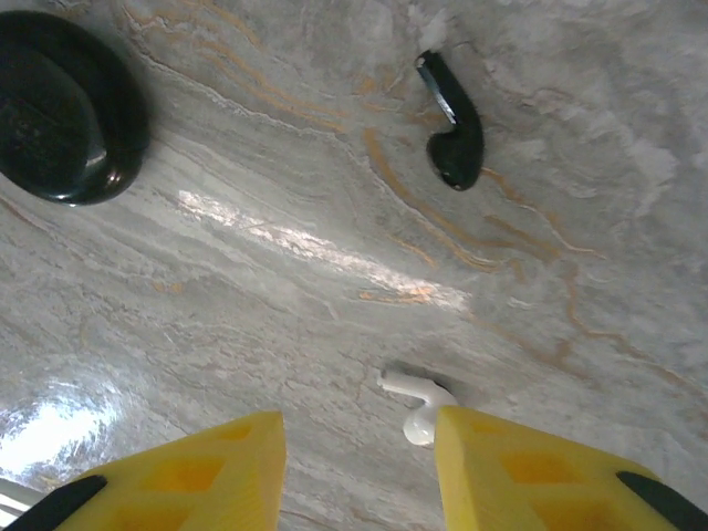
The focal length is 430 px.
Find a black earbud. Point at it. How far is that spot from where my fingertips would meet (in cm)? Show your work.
Where the fingertips would meet: at (360, 429), depth ≈ 9.4 cm
Black earbud: at (456, 152), depth ≈ 10.0 cm
Forward = object depth - fingertip depth = 10.0 - 9.4 = 0.6 cm
Right of the fingertips ≈ 2.2 cm
Down from the fingertips ≈ -6.2 cm
Distance = sqrt(forward^2 + right^2 + down^2) = sqrt(0.6^2 + 2.2^2 + (-6.2)^2) = 6.6 cm
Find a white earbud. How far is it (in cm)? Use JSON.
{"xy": [418, 426], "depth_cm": 15.6}
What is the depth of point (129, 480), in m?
0.06
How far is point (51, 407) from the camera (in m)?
0.20
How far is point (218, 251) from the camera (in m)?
0.14
